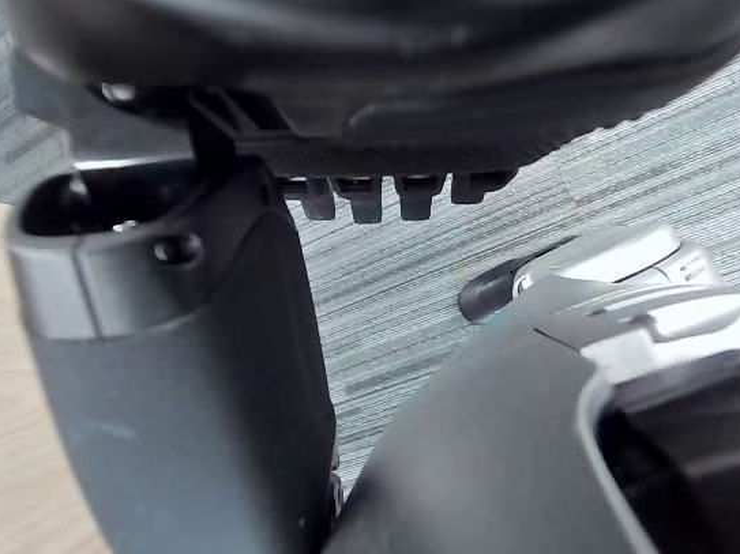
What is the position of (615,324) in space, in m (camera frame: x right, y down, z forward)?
(0.047, 0.009, 0.079)

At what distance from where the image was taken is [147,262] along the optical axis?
0.05 meters

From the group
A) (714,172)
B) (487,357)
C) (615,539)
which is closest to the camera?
(615,539)

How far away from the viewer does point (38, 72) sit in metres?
0.05

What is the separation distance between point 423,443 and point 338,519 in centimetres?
2.2

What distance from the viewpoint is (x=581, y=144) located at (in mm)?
539

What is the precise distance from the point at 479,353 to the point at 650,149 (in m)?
0.57

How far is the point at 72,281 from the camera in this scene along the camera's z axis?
0.04 m

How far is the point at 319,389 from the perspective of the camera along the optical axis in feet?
0.25

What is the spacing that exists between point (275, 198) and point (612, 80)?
47 millimetres

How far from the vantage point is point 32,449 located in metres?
0.38

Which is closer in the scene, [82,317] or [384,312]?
[82,317]

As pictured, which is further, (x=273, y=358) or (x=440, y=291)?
(x=440, y=291)

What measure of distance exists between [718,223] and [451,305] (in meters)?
0.34

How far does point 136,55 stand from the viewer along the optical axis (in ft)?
0.14

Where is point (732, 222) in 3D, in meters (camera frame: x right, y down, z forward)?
(0.448, -0.068, 0.500)

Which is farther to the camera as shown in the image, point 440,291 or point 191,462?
point 440,291

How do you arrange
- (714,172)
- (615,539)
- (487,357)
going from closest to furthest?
1. (615,539)
2. (487,357)
3. (714,172)

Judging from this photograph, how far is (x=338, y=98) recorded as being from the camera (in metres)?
0.05

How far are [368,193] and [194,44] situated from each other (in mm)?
81

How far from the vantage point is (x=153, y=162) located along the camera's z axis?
0.05 meters

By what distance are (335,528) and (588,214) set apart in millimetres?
567

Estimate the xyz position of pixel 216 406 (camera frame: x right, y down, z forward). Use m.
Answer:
(-0.020, 0.017, 0.053)
